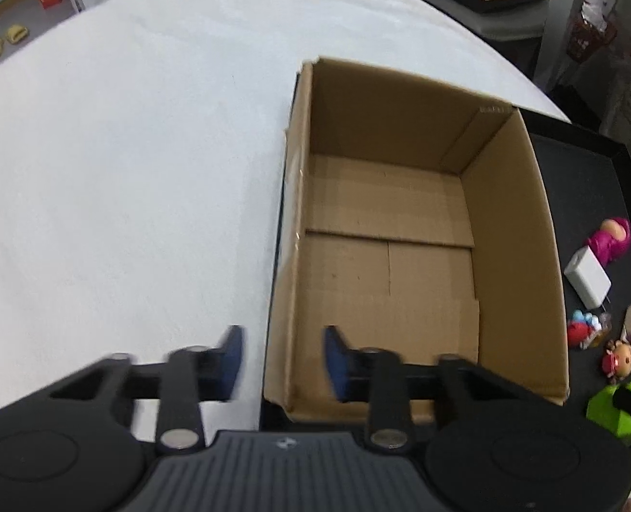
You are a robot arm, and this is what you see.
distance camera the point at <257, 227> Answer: 25.7 centimetres
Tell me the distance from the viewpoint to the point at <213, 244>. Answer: 24.9 centimetres
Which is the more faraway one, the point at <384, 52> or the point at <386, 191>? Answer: the point at <384, 52>
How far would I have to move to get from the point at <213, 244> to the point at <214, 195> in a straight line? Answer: 4.2 centimetres
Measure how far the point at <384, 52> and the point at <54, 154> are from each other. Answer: 36.5 centimetres
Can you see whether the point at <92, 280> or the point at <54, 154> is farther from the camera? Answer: the point at <54, 154>
